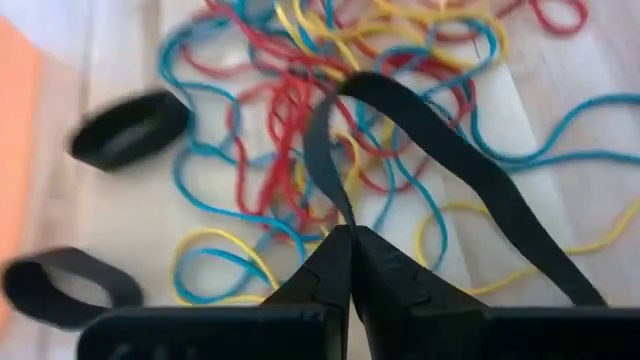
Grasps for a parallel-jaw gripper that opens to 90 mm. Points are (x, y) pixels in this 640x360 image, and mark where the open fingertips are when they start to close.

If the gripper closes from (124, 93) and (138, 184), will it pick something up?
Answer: Yes

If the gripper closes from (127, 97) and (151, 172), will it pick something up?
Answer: Yes

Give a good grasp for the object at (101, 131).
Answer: [[65, 166], [213, 101]]

